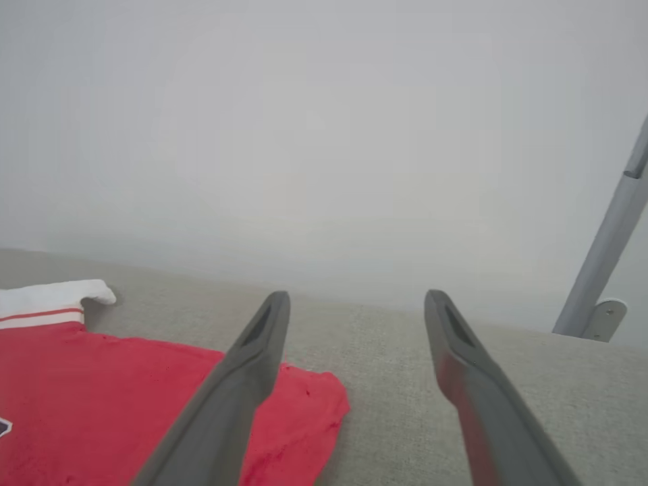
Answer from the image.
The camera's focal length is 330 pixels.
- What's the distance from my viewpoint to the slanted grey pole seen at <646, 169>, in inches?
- Approximately 13.3 in.
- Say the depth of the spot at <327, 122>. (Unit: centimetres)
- Estimated at 40.2 cm.
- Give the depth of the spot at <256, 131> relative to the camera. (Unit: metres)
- Close to 0.436 m.
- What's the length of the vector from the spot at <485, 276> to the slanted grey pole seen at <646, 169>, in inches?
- Estimated: 8.8 in.
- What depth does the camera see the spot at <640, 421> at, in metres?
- Close to 0.226 m.
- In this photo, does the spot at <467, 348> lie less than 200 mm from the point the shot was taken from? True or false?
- true
